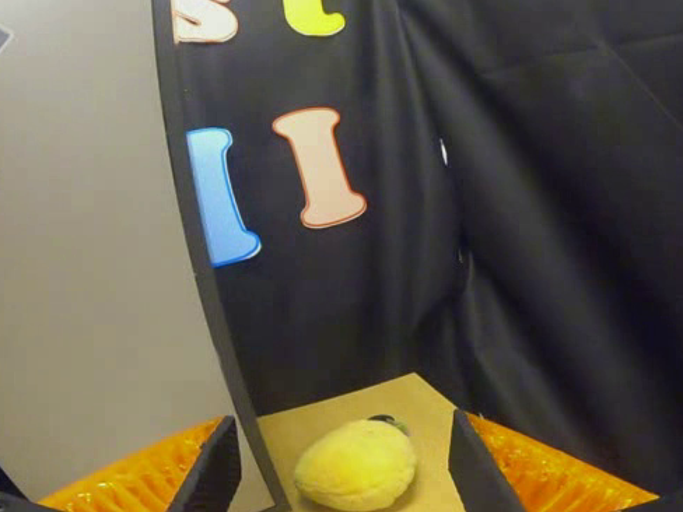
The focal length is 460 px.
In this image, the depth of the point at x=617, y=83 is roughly 0.59 meters.
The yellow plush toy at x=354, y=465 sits 0.54 meters from the camera.
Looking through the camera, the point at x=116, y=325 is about 0.32 meters away.
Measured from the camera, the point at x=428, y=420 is 0.82 meters away.
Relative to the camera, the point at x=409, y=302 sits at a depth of 1.15 meters.
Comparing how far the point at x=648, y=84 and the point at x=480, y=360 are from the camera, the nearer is the point at x=648, y=84.
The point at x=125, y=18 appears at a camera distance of 0.27 meters.
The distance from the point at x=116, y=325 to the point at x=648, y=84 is 0.80 meters.
